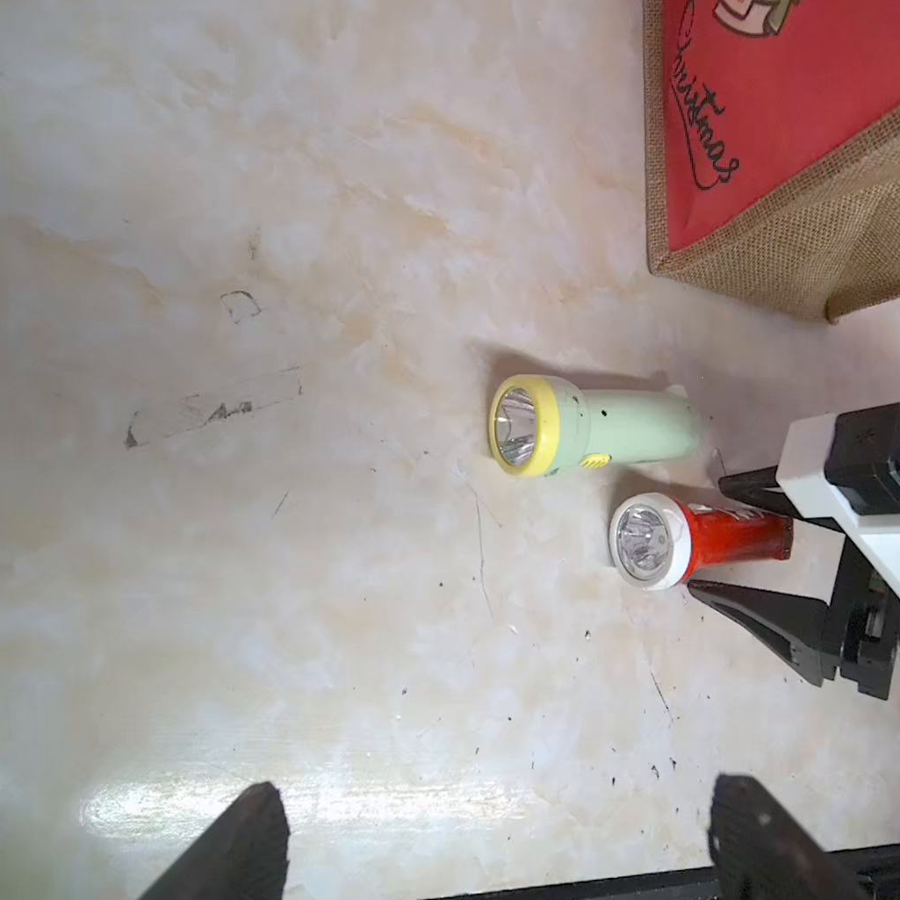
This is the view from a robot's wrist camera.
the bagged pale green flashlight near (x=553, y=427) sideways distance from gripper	27 millimeters right.
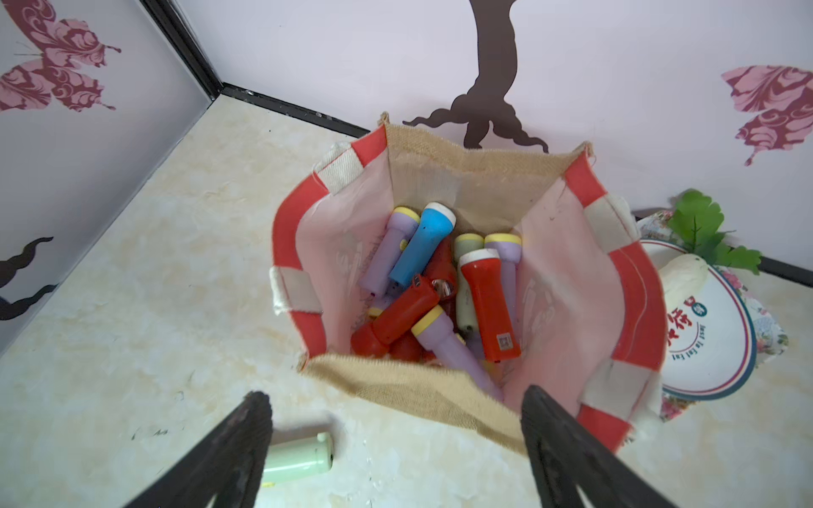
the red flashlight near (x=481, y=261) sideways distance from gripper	101 millimeters right.
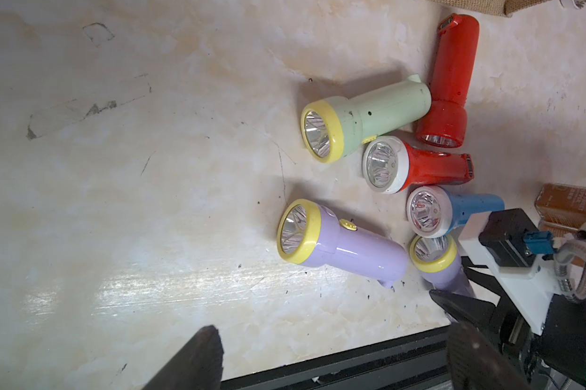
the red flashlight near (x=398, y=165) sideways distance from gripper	54 millimeters right.
